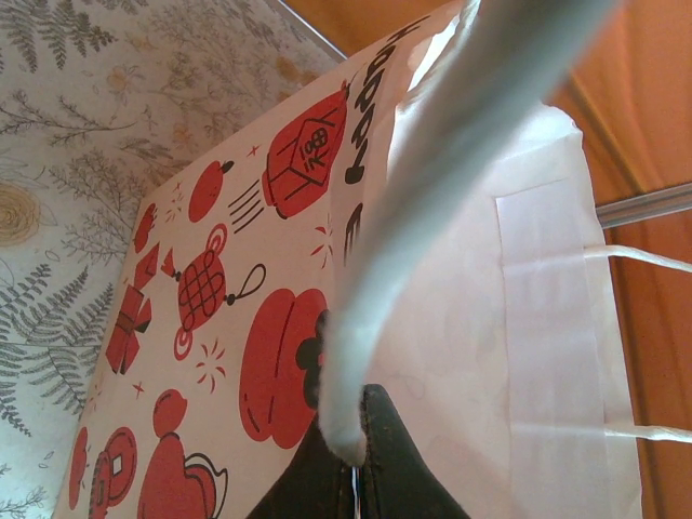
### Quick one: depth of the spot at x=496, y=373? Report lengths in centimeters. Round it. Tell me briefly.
From the lens, the spot at x=496, y=373 is about 20 cm away.

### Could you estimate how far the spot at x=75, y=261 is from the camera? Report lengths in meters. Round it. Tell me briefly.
The spot at x=75, y=261 is at a depth of 0.27 m.

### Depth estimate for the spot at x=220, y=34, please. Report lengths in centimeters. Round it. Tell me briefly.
Measured from the camera, the spot at x=220, y=34 is 39 cm away.

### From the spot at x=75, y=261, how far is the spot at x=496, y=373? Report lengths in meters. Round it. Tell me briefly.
As the crow flies, the spot at x=75, y=261 to the spot at x=496, y=373 is 0.26 m.

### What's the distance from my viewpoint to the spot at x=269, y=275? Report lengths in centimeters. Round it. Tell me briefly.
The camera is separated from the spot at x=269, y=275 by 15 cm.

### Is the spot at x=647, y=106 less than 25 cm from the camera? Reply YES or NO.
NO

